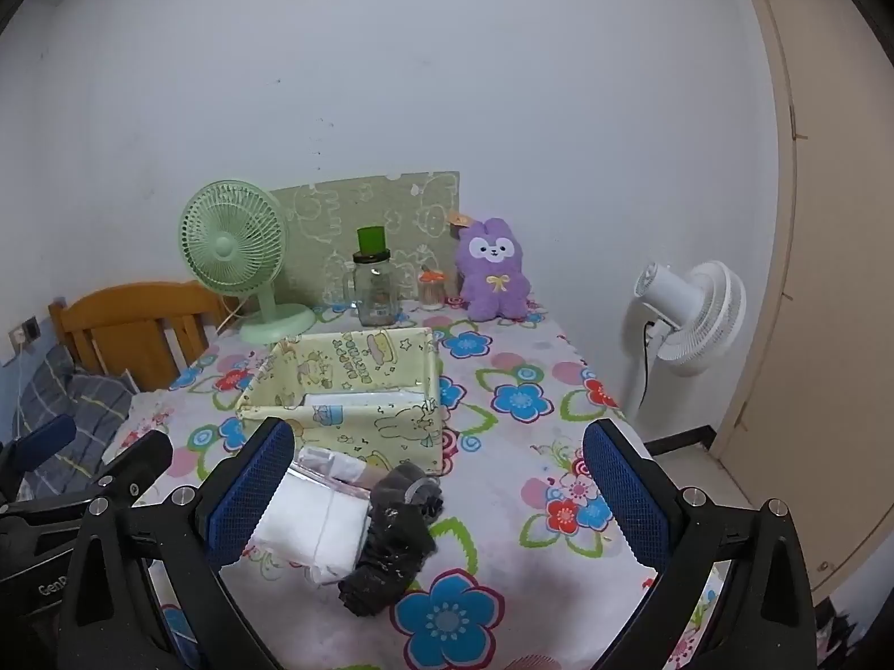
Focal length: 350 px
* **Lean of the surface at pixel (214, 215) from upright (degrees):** 8
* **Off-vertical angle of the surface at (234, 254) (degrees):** 13
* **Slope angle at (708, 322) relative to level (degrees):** 63
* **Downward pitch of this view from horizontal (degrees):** 27
